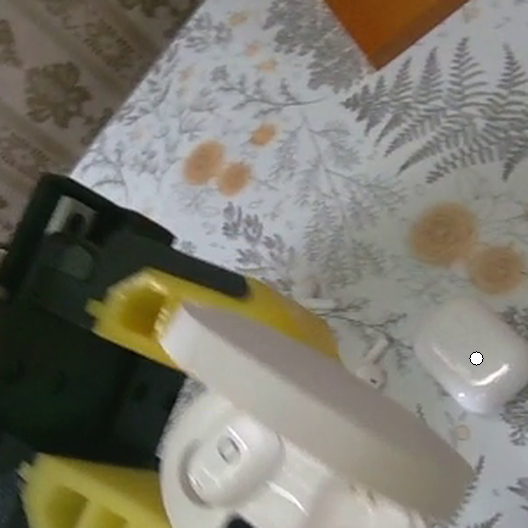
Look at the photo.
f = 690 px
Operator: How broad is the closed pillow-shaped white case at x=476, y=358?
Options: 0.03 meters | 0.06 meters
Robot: 0.06 meters
